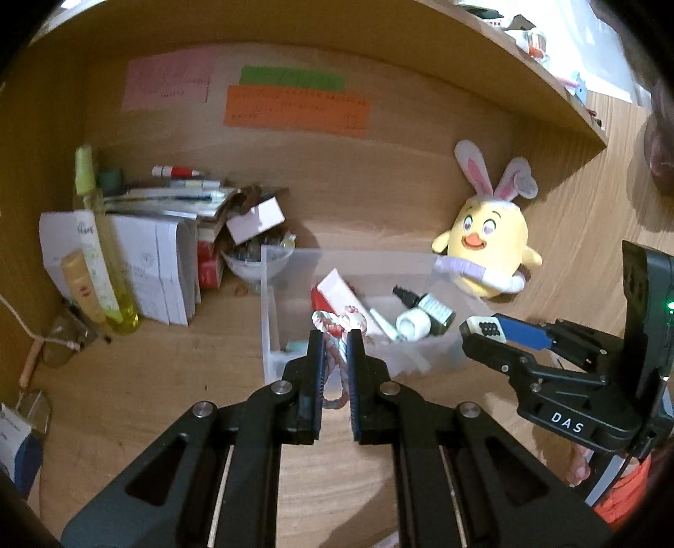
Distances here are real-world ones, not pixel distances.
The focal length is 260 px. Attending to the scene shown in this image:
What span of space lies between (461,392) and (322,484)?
187 millimetres

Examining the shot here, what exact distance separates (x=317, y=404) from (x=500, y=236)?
0.39 meters

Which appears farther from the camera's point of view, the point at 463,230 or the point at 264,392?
the point at 463,230

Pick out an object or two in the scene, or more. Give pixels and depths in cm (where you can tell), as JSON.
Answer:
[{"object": "clear plastic bin", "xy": [269, 320]}, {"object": "tile", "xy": [485, 326], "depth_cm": 16.9}, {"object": "yellow bottle", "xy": [105, 256]}]

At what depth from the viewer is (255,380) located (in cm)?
23.6

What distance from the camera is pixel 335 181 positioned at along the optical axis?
0.39 metres

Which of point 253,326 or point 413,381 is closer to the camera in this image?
point 413,381

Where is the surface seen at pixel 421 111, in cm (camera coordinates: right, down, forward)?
(13.6, -25.9, 34.3)

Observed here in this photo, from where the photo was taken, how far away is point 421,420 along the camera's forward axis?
63 millimetres

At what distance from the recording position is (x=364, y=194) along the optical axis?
1.344 feet

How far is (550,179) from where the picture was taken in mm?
321

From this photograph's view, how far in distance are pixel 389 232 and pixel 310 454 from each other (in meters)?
0.38

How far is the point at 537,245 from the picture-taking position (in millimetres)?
366

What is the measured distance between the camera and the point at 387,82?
30.8cm

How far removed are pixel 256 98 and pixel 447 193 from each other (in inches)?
14.27

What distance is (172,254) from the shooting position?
218mm

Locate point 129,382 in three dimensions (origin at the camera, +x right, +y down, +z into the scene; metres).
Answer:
(-0.215, 0.114, 0.187)

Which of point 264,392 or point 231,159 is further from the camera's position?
point 231,159
